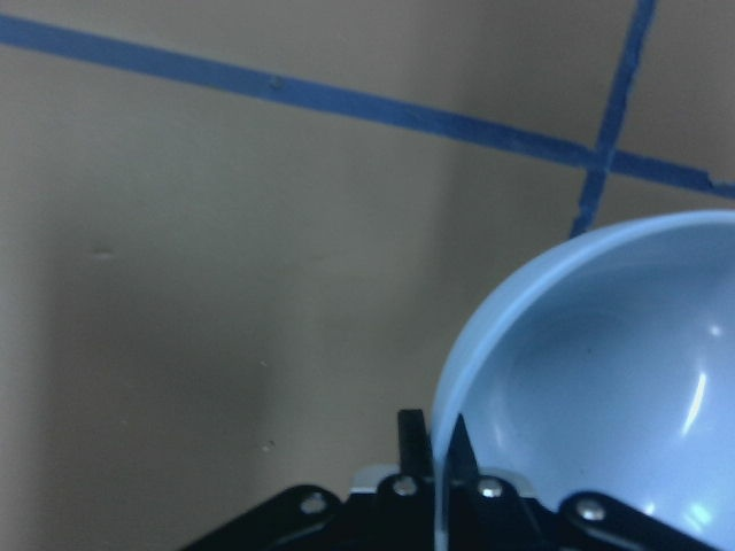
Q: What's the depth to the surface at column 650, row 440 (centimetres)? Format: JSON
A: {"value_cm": 20.3}
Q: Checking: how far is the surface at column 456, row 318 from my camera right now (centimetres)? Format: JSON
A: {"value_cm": 23.3}
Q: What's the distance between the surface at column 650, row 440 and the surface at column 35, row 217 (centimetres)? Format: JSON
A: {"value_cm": 24.5}
